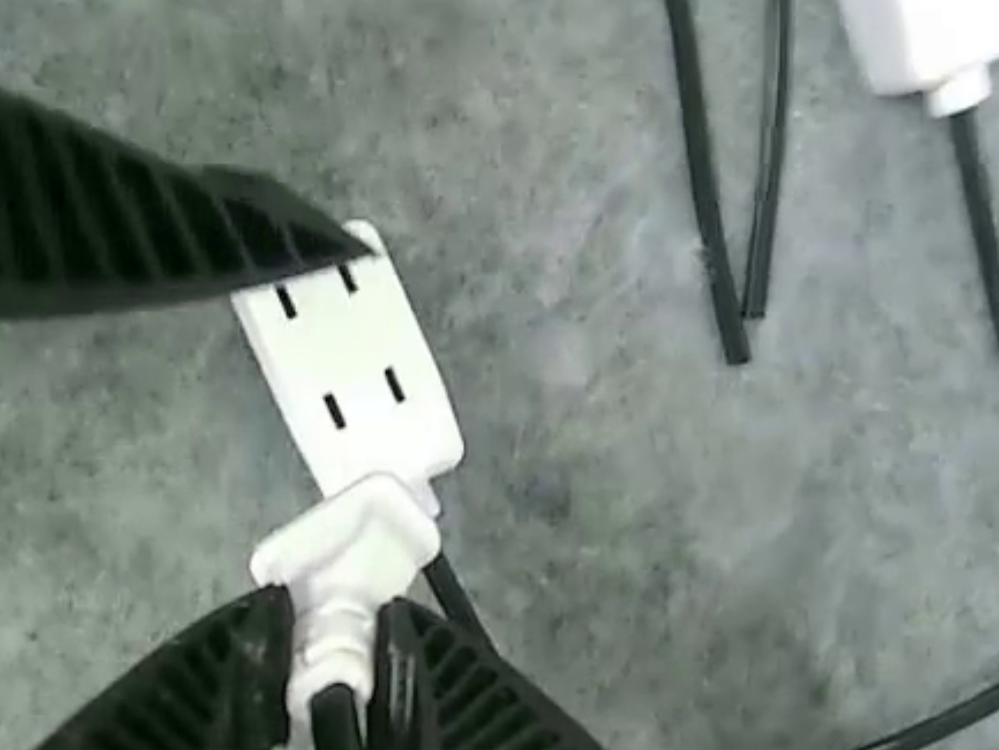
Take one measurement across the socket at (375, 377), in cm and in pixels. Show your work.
Physical span ~ 2.9 cm
Edge pixels: (286, 418), (431, 352)
Span in pixels = sqrt((431 - 286)**2 + (418 - 352)**2) = 159 px
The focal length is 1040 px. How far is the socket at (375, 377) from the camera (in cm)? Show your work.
Distance = focal length * physical span / span in pixels = 1040 * 2.9 / 159 = 19.0 cm
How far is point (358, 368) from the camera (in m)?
0.190
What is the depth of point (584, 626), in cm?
22.5
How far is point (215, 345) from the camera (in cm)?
20.5
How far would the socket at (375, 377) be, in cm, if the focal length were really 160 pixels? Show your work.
Distance = focal length * physical span / span in pixels = 160 * 2.9 / 159 = 2.9 cm
